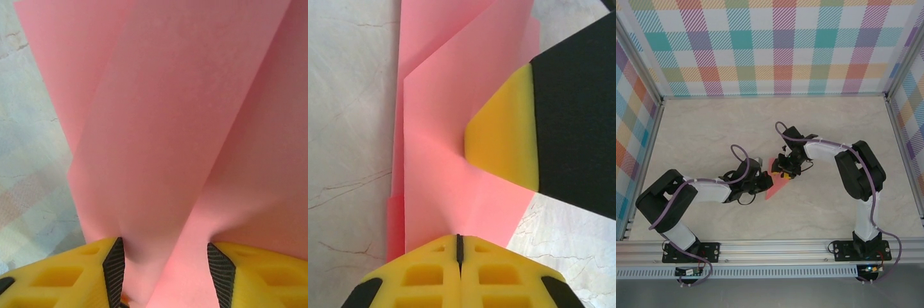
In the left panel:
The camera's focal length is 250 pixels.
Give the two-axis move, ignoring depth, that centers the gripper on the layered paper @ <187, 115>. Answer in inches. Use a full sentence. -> For a straight-on approach to the layered paper @ <187, 115>, shift the end effector 0.1 inches to the right and 2.1 inches up.
